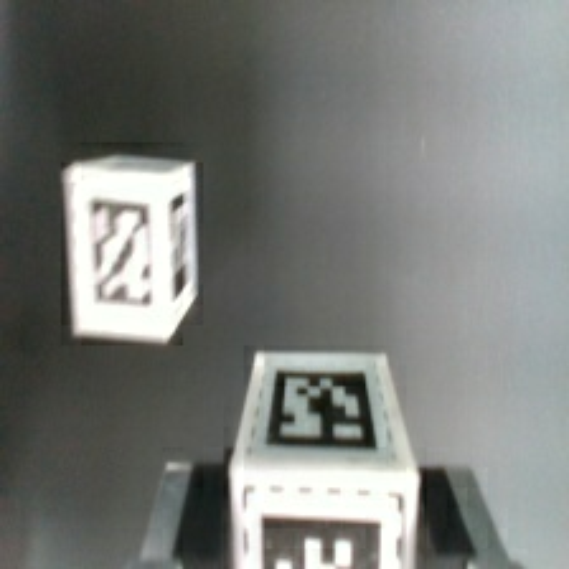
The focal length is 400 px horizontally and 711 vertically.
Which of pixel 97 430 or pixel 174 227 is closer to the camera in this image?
pixel 174 227

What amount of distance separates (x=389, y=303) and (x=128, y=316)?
0.316 ft

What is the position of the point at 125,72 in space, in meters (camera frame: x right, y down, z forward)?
(-0.060, -0.043, 0.150)

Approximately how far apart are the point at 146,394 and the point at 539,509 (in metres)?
0.166

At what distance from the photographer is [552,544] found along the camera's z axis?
0.170 meters

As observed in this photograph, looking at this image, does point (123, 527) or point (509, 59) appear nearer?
point (509, 59)

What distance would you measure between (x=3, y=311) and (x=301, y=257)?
0.122m

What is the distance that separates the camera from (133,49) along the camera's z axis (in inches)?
5.84

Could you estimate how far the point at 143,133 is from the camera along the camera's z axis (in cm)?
15.2

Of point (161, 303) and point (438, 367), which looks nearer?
point (161, 303)

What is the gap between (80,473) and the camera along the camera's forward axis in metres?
0.173

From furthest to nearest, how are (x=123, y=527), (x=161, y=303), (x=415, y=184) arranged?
(x=123, y=527), (x=415, y=184), (x=161, y=303)

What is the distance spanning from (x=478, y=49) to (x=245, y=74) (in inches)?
3.31

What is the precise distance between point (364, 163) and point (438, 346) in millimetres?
51

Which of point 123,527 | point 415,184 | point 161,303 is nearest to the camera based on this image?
point 161,303

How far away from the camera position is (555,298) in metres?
0.156

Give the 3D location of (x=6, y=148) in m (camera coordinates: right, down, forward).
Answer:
(-0.109, -0.029, 0.155)

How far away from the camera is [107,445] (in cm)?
17.0

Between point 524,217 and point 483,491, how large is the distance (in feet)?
0.214

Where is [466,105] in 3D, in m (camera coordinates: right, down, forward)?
(0.065, -0.036, 0.147)

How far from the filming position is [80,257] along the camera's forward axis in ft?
0.426

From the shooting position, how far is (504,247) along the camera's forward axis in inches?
6.05

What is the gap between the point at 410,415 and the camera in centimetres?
16.4
